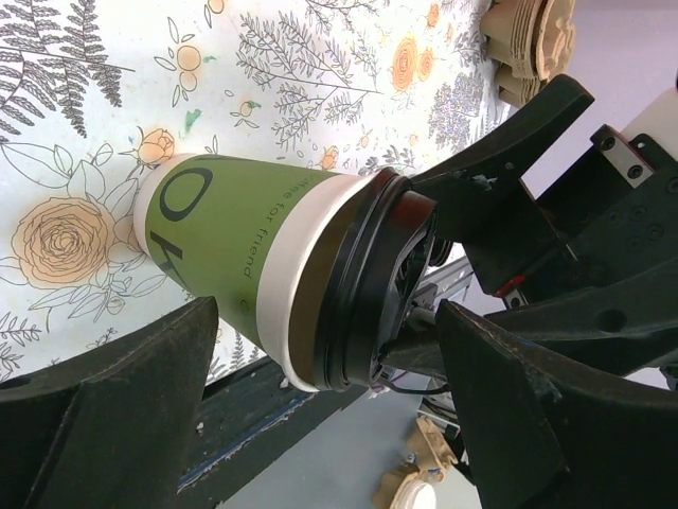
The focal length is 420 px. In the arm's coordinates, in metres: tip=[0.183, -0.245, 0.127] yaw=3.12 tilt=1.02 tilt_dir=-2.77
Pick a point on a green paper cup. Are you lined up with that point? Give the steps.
Green paper cup: at (228, 249)
Spot straight below the gripper: (142, 230)
Error right in the image ≈ -0.012 m, ignoring height (the point only appears right of the landing spot because of the viewpoint)
Error up in the image ≈ 0.020 m, ignoring height (the point only appears below the landing spot because of the viewpoint)
Image right, in the arm's axes = (cos(yaw), sin(yaw)) = (cos(3.12), sin(3.12)) = (-1.000, 0.022)
Image up, in the arm's axes = (-sin(yaw), cos(yaw)) = (-0.022, -1.000)
Move = error right * image right + error up * image up = -0.012 * (-1.000, 0.022) + 0.020 * (-0.022, -1.000) = (0.012, -0.020) m
Goal = tip + move = (0.183, -0.245) + (0.012, -0.020) = (0.195, -0.265) m
Distance to move = sqrt(0.012^2 + (-0.020)^2) = 0.023 m
Lined up (within 0.02 m)? 0.023 >= 0.02, so no
